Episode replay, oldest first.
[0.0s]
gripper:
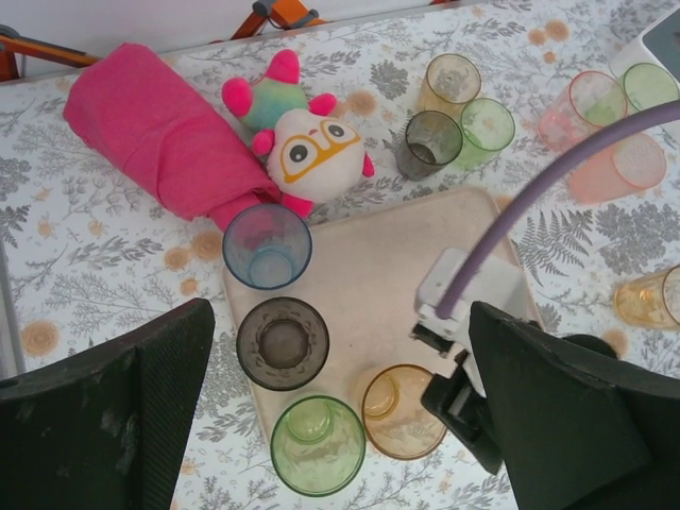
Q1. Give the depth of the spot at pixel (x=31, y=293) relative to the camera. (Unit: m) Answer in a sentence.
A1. Looking through the camera, the spot at pixel (x=31, y=293) is about 0.486 meters away.

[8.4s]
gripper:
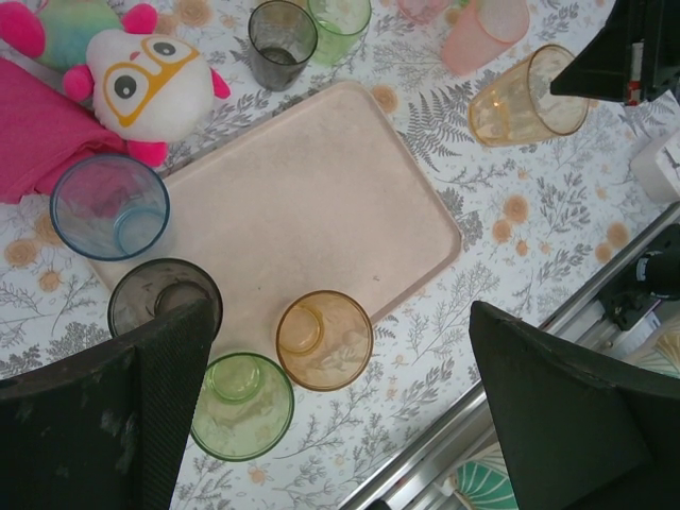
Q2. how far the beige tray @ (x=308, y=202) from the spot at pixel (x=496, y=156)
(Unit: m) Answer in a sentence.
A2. The 3D distance between the beige tray @ (x=308, y=202) and the spot at pixel (x=496, y=156) comes to 0.279 meters.

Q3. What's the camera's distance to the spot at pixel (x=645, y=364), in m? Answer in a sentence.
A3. The depth at the spot at pixel (x=645, y=364) is 0.497 meters.

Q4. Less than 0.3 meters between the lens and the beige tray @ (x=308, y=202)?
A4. no

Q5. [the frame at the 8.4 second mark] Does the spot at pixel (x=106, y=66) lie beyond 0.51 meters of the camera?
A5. no

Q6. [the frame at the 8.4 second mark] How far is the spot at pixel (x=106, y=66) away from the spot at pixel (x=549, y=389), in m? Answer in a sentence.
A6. Between the spot at pixel (x=106, y=66) and the spot at pixel (x=549, y=389), the distance is 0.448 meters.

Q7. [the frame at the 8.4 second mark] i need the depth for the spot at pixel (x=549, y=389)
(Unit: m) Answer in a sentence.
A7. Along the camera's viewing axis, the spot at pixel (x=549, y=389) is 0.091 meters out.

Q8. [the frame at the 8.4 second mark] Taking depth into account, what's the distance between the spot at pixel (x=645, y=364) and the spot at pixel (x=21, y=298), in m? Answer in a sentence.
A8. The distance separating the spot at pixel (x=645, y=364) and the spot at pixel (x=21, y=298) is roughly 0.700 meters.

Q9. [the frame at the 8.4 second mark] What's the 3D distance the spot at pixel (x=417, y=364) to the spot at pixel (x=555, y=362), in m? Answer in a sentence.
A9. The estimated distance from the spot at pixel (x=555, y=362) to the spot at pixel (x=417, y=364) is 0.445 meters.

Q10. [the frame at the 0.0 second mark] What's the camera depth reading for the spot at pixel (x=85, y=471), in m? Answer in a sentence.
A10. The spot at pixel (x=85, y=471) is at a depth of 0.076 meters.

